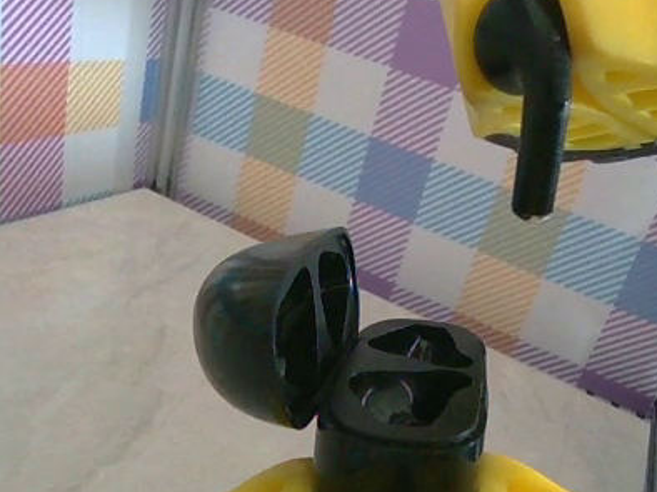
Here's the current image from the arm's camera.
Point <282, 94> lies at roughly 0.879 m from the camera.
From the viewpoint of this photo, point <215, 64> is 0.914 m away.
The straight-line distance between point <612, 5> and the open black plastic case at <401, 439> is 0.061 m.
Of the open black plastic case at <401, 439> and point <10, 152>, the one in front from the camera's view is the open black plastic case at <401, 439>.
